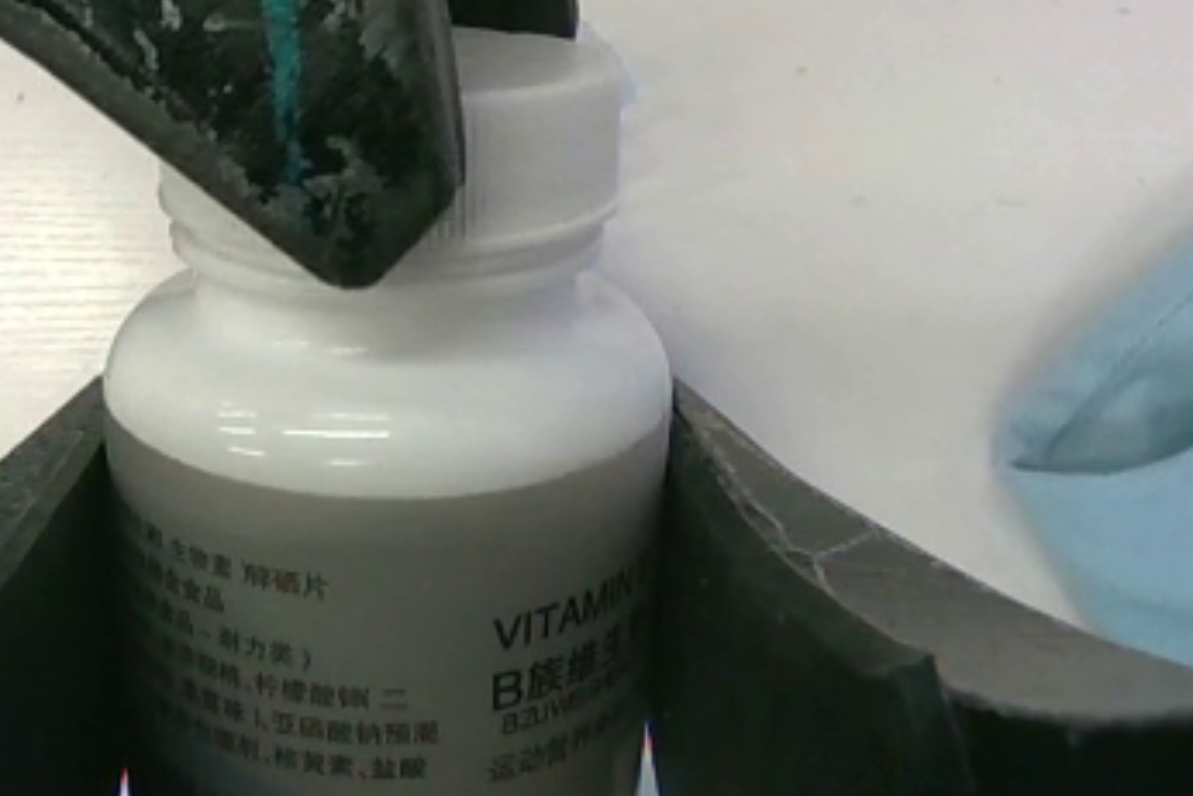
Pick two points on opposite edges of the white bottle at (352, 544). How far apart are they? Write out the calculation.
True size ≈ 4.4 cm
Opposite edges: (118, 544), (653, 544)
Apparent size = 653 − 118 = 535 px
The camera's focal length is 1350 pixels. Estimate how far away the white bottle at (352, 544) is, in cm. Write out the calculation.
Depth = focal length × true size ÷ apparent size = 1350 × 4.4 ÷ 535 = 11.1 cm
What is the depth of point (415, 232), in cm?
9.2
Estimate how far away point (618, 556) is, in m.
0.11
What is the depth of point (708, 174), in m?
0.39
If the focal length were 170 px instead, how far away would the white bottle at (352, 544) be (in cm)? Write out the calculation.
Depth = focal length × true size ÷ apparent size = 170 × 4.4 ÷ 535 = 1.4 cm
